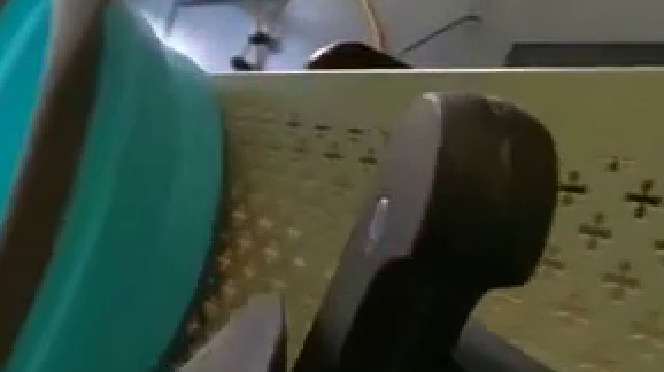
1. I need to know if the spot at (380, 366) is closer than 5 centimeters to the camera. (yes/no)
No.
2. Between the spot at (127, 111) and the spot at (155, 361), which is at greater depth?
The spot at (155, 361).
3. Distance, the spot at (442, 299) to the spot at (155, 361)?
18.8 centimeters.
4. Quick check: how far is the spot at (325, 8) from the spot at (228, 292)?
202.3 centimeters.
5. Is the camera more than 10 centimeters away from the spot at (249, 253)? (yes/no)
Yes.
